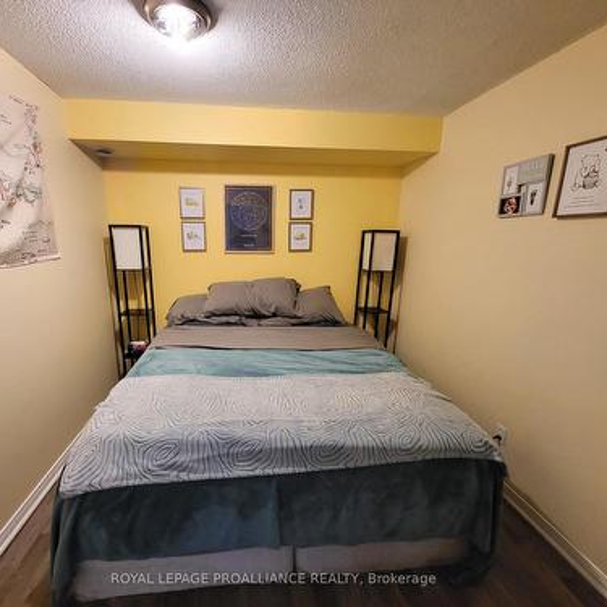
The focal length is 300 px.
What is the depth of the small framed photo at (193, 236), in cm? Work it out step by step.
Edge pixels: (193, 221), (193, 252)
True size ≈ 27.5 cm
Size in pixels = 252 - 221 = 31 px
Depth = focal length × true size / size in pixels = 300 × 27.5 / 31 = 266.1 cm
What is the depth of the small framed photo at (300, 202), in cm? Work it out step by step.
Edge pixels: (301, 188), (301, 220)
True size ≈ 28.1 cm
Size in pixels = 220 - 188 = 32 px
Depth = focal length × true size / size in pixels = 300 × 28.1 / 32 = 263.4 cm
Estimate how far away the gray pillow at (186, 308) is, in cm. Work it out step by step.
Edge pixels: (167, 325), (206, 295)
True size ≈ 40.7 cm
Size in pixels = √((206 - 167)² + (325 - 295)²) = 49 px
Depth = focal length × true size / size in pixels = 300 × 40.7 / 49 = 249.2 cm
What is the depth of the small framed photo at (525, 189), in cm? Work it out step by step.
Edge pixels: (525, 159), (525, 216)
True size ≈ 29.0 cm
Size in pixels = 216 - 159 = 57 px
Depth = focal length × true size / size in pixels = 300 × 29.0 / 57 = 152.6 cm
